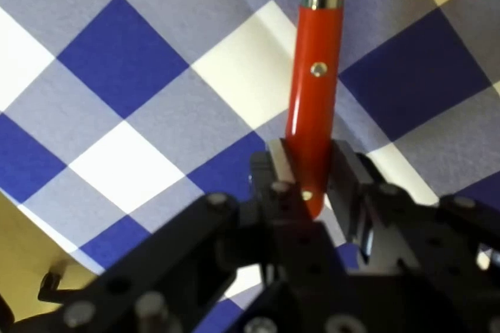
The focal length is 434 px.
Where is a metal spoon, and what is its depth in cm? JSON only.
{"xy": [318, 48], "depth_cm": 14.3}
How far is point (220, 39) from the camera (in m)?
0.179
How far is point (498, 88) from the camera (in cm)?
17.5
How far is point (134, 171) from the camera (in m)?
0.223
